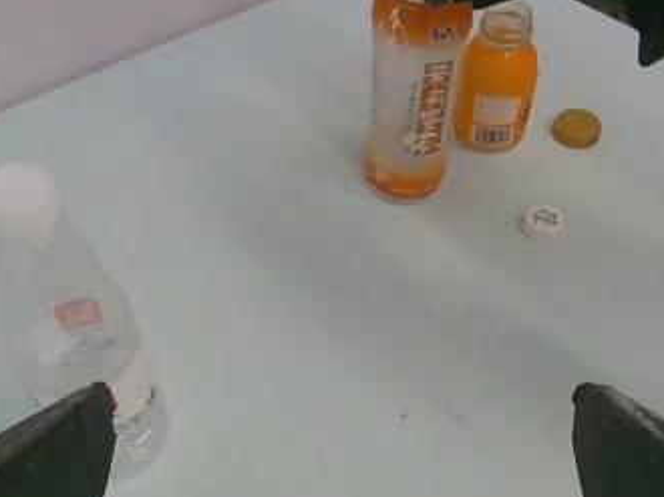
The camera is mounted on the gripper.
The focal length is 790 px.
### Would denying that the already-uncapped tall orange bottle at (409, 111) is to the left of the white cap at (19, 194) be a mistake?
no

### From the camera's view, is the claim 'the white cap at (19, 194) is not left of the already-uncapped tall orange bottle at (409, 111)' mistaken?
yes

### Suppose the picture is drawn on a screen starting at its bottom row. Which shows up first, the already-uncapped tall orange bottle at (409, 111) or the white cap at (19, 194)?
the white cap

